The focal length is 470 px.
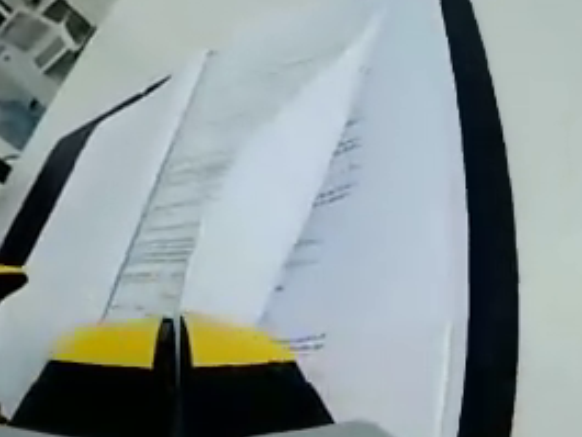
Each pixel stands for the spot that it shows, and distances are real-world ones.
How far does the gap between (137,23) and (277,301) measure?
57.4cm

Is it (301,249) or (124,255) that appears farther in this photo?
(124,255)

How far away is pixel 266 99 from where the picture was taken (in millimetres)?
256

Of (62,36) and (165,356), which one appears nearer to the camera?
(165,356)

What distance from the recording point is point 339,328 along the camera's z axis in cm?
15.4

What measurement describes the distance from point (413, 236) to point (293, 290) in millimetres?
49

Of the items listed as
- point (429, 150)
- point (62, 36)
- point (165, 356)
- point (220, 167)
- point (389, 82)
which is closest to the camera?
point (165, 356)

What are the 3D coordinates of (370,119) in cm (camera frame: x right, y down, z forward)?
(3.5, -4.1, 19.9)

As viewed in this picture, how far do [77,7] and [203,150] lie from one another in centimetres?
284.7

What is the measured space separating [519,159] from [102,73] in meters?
0.568

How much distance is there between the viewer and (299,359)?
156 millimetres

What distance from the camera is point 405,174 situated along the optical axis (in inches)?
6.79

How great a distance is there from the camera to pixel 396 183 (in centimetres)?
17.2

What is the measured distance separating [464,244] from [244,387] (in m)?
0.090

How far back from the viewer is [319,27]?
0.860ft

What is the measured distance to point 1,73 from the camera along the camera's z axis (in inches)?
129.20

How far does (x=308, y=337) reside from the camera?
159 mm

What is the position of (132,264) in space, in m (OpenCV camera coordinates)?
(-0.087, 0.028, 0.250)

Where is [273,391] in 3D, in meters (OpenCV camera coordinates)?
(-0.002, 0.033, 0.084)

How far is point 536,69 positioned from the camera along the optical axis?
6.34 inches

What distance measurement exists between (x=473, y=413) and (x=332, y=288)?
6.9 cm

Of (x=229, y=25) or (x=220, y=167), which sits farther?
(x=229, y=25)

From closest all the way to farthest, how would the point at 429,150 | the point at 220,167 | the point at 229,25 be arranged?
the point at 429,150, the point at 220,167, the point at 229,25
